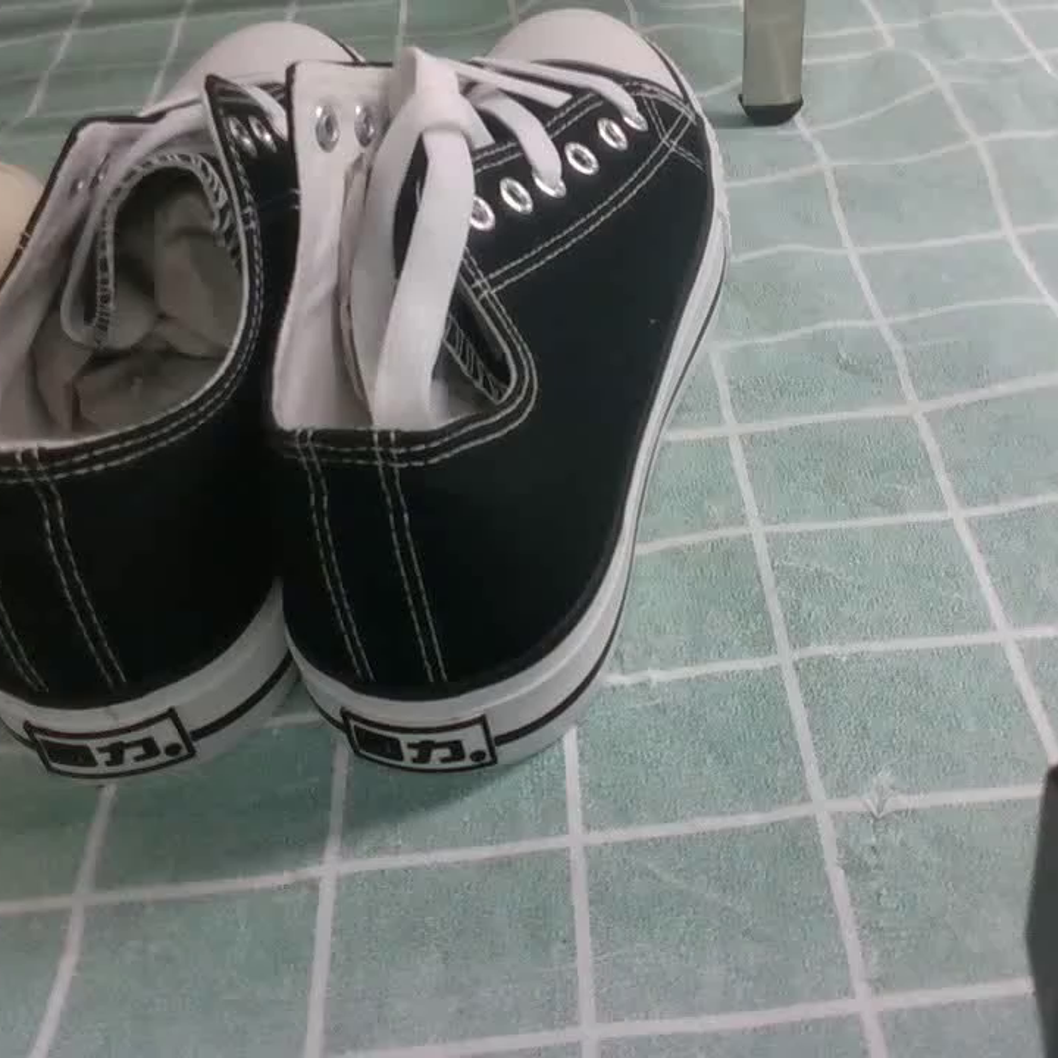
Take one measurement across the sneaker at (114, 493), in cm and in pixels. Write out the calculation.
Physical span ≈ 14.3 cm
Opposite edges: (88, 778), (151, 107)
Span in the image = √((151 - 88)² + (778 - 107)²) = 674 px
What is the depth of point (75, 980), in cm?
24.9
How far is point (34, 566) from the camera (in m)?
0.24
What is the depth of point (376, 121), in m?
0.27
